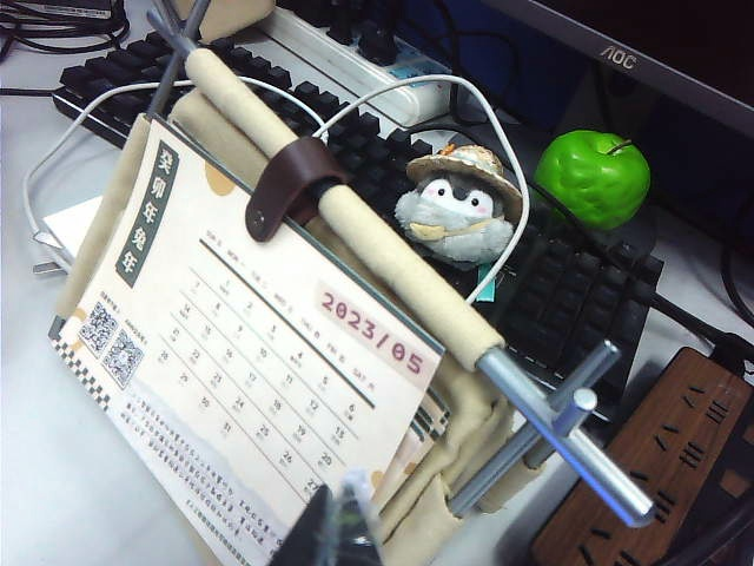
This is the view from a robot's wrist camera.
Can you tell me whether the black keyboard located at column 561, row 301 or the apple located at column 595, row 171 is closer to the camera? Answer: black keyboard
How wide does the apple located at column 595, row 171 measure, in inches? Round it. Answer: 3
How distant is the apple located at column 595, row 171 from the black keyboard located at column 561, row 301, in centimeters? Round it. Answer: 11
